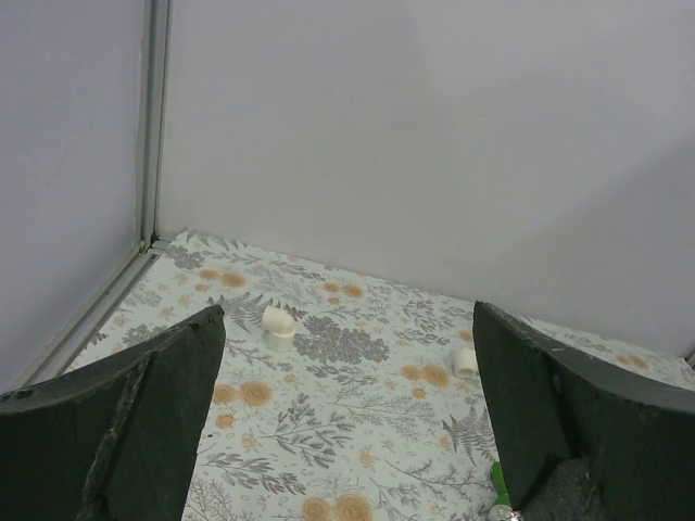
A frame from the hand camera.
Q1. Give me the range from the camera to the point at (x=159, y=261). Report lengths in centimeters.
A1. Approx. 70.0 centimeters

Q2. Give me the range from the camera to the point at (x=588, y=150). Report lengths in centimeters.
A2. Approx. 71.8 centimeters

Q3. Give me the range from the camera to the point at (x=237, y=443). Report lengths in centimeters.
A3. Approx. 47.0 centimeters

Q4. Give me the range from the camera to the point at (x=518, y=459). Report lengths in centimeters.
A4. Approx. 10.9 centimeters

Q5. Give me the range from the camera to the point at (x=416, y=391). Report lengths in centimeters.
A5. Approx. 61.8 centimeters

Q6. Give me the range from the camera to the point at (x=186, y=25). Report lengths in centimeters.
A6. Approx. 62.4 centimeters

